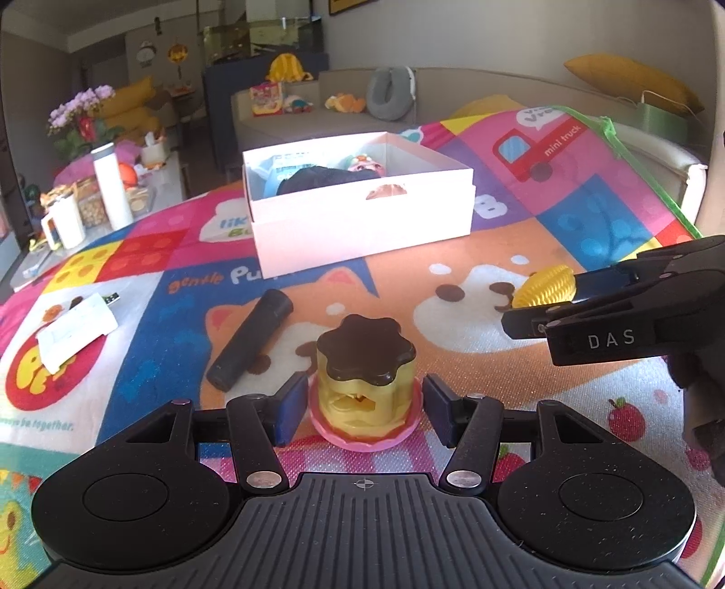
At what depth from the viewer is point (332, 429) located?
0.128 m

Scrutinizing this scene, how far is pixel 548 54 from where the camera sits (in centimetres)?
90.6

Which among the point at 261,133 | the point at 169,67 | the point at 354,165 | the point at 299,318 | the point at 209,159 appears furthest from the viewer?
the point at 169,67

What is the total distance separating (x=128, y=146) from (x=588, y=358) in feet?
4.942

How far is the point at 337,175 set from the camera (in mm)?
273

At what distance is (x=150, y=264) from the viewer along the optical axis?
30.3cm

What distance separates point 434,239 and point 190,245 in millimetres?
255

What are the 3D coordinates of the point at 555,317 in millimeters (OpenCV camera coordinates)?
(89, 9, 139)

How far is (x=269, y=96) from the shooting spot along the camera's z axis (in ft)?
6.091

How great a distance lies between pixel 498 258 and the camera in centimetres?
28.8

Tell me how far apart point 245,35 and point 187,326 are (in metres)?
2.975

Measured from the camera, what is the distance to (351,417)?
0.125m

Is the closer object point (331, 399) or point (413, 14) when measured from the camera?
point (331, 399)

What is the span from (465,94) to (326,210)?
4.051 feet

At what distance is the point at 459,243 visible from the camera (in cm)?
31.0

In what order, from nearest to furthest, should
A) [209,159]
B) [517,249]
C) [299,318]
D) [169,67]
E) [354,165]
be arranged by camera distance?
[299,318] → [517,249] → [354,165] → [209,159] → [169,67]

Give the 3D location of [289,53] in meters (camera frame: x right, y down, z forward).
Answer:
(-0.560, -1.878, 2.049)

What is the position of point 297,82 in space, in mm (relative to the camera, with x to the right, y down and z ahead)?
(-470, -1549, 2042)

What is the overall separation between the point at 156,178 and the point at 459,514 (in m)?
1.385

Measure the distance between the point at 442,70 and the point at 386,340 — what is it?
4.850ft

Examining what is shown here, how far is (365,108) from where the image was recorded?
161.2cm

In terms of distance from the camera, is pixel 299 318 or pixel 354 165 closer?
pixel 299 318

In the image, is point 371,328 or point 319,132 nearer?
point 371,328
